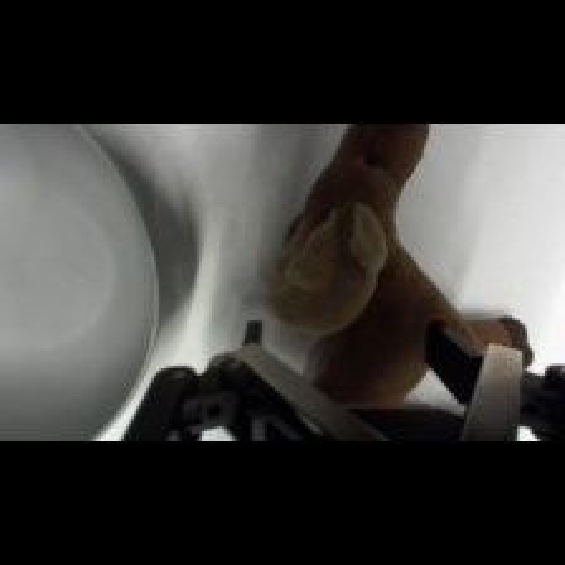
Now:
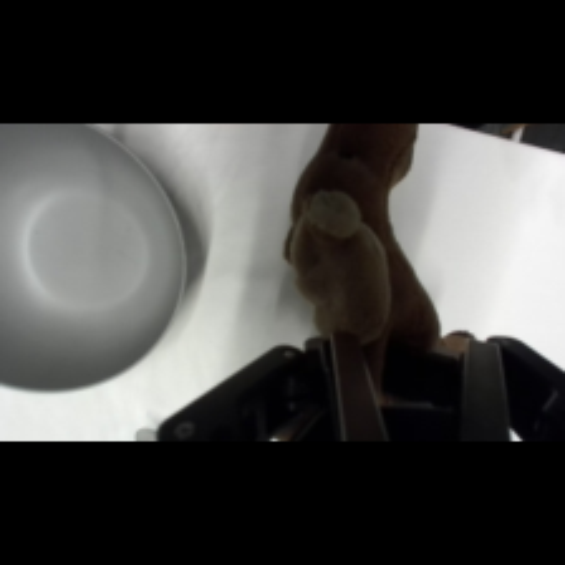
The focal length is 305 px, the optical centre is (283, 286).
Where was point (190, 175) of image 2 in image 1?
[172, 159]
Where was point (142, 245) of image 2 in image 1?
[106, 257]
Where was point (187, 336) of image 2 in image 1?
hidden
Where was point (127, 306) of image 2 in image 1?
[87, 339]
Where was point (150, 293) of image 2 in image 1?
[117, 323]
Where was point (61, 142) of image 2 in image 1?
out of view
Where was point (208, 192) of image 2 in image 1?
[197, 184]
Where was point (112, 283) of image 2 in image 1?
[65, 309]
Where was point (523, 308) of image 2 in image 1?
out of view
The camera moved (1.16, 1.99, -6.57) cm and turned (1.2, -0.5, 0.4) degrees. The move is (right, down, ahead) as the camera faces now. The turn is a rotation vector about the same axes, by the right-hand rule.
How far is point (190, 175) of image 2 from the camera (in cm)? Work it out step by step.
Match in image 1: (172, 159)
Lens distortion: small
With the camera's turn undone = (172, 159) rotated by (-1.2, 0.5, -0.4) degrees = (175, 168)
Shift in x = 175 - 190 = -15 px
Pixels from centre = 175 - 283 = -108 px
Depth = (focal length · move right - pixels from centre · move ahead) / shift = (305 · 1.16 - (-108) · (-6.57)) / (-15) = (353.8 - 709.56) / (-15) = -355.76 / (-15) = 23.7 cm
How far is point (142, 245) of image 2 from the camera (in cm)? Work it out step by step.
Match in image 1: (106, 257)
Lens distortion: small
With the camera's turn undone = (106, 257) rotated by (-1.2, 0.5, -0.4) degrees = (110, 265)
Shift in x = 110 - 142 = -32 px
Pixels from centre = 110 - 283 = -173 px
Depth = (focal length · move right - pixels from centre · move ahead) / shift = (305 · 1.16 - (-173) · (-6.57)) / (-32) = (353.8 - 1136.61) / (-32) = -782.81 / (-32) = 24.5 cm
